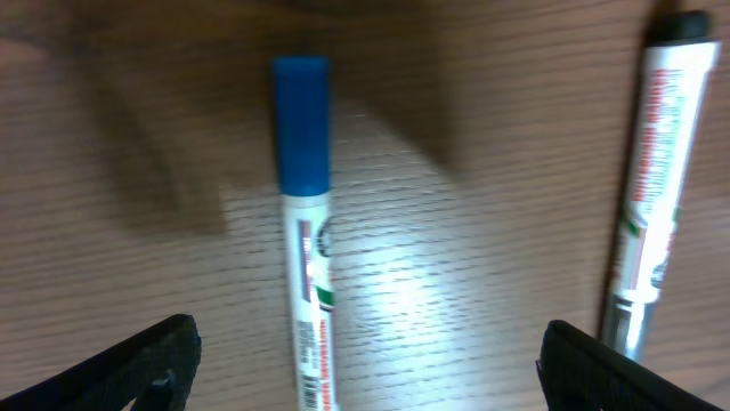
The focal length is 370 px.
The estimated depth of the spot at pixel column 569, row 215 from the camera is 0.143 m.
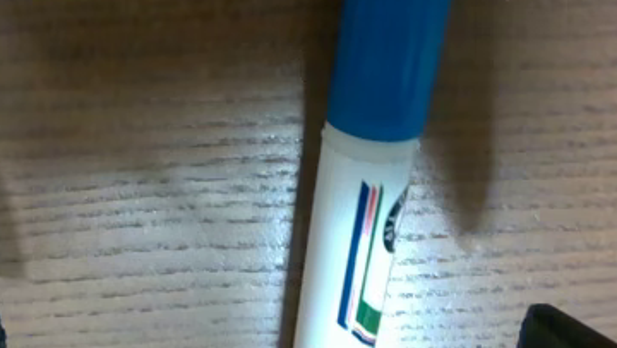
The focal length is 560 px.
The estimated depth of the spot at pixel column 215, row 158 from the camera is 0.101 m.
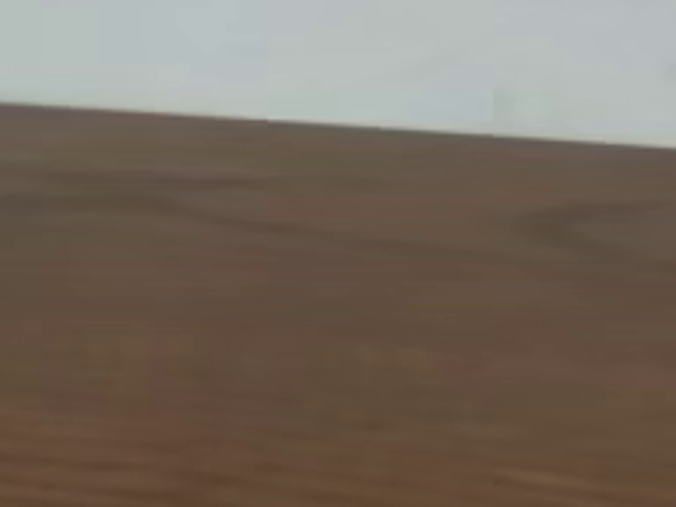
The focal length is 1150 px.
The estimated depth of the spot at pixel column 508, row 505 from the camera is 0.366 m.
